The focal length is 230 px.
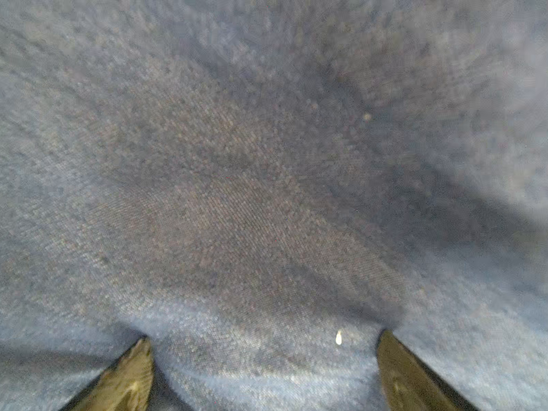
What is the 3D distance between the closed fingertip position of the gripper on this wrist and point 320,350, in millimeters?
27

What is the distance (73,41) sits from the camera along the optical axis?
0.218 ft

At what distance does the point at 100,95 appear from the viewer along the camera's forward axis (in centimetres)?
7.1

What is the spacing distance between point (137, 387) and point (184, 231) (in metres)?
0.052

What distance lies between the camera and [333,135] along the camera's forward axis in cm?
8.5

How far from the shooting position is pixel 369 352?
4.06 inches

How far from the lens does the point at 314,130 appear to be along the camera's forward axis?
0.275 feet

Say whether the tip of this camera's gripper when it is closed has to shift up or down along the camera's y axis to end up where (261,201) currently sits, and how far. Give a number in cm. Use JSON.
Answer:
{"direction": "up", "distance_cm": 5.5}

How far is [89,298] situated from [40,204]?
0.035 m

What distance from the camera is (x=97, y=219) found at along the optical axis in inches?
3.16

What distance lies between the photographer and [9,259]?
76 millimetres

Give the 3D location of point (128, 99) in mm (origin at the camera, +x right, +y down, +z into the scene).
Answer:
(-46, -31, 73)

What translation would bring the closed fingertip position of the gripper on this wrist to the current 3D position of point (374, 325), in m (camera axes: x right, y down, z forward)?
(0.048, -0.004, 0.010)

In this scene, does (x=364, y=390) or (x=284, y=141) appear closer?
(x=284, y=141)

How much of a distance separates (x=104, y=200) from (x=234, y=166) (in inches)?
1.85

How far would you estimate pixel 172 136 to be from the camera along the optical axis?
77 mm

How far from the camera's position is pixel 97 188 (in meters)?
0.078

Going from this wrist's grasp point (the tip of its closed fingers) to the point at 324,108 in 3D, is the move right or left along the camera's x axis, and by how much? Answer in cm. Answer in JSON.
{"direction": "right", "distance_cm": 2.2}

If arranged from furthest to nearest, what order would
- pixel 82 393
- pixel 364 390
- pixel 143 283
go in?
pixel 364 390
pixel 143 283
pixel 82 393

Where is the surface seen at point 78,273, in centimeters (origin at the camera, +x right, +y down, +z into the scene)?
(-7.2, 2.3, 8.2)

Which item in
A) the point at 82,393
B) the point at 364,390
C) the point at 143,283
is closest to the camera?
the point at 82,393

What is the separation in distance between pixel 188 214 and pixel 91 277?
0.042m

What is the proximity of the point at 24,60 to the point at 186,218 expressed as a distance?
0.062 m

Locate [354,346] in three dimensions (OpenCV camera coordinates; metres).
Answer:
(0.036, 0.059, 0.102)

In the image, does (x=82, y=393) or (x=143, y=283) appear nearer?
(x=82, y=393)

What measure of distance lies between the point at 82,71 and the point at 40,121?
2.0cm
